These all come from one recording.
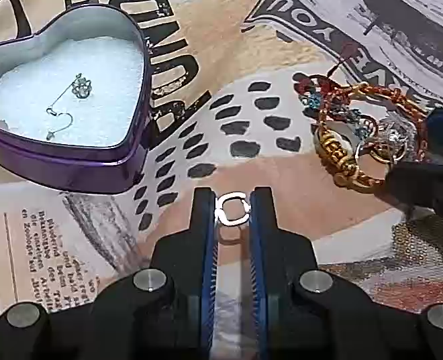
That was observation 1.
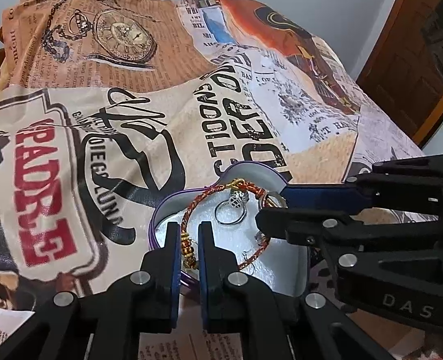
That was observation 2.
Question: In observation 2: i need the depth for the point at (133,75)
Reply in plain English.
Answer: Approximately 14.1 inches.

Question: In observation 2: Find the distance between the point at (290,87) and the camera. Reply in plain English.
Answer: It's 13.1 inches away.

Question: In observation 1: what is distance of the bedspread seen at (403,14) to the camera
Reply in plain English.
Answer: It's 10.6 inches away.

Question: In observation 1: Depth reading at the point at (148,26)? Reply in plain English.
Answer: The camera is 9.9 inches from the point at (148,26).

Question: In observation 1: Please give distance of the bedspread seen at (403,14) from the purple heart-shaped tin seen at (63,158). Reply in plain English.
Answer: Straight line: 10.0 inches.

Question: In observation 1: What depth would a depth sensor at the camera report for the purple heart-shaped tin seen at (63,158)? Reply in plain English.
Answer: Roughly 6.7 inches.

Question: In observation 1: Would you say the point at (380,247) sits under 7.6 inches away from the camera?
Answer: yes

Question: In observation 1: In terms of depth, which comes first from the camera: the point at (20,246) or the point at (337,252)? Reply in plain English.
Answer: That's the point at (337,252).

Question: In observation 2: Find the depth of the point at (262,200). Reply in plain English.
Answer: The camera is 6.3 inches from the point at (262,200).

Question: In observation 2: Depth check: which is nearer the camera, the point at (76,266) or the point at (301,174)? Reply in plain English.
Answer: The point at (76,266) is closer.

